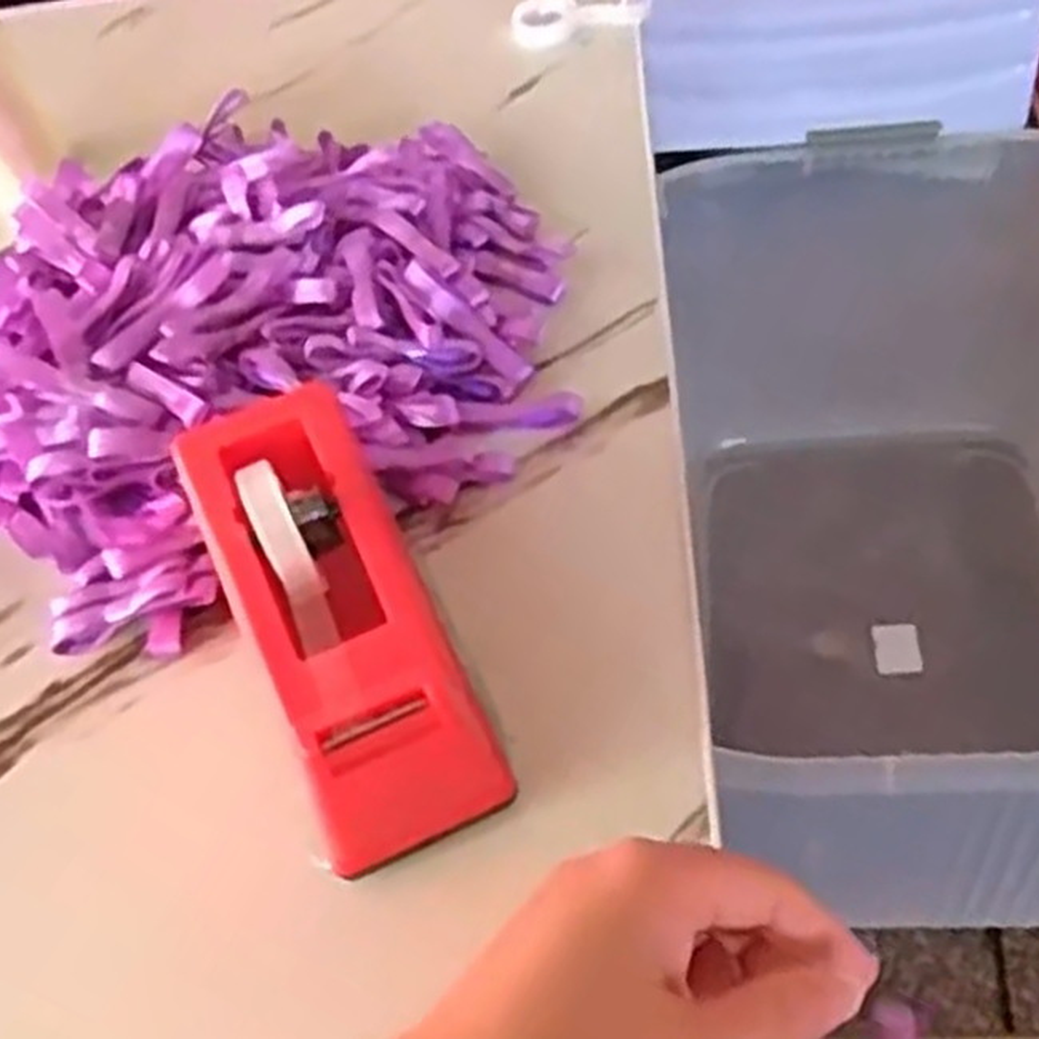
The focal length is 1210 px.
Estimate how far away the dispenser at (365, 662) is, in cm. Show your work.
Edges: (257, 401), (433, 842)
Physical size ≈ 15.3 cm
Size in pixels = √((433 − 257)² + (842 − 401)²) = 475 px
Distance from the camera = focal length × physical size / size in pixels = 1210 × 15.3 / 475 = 39.0 cm
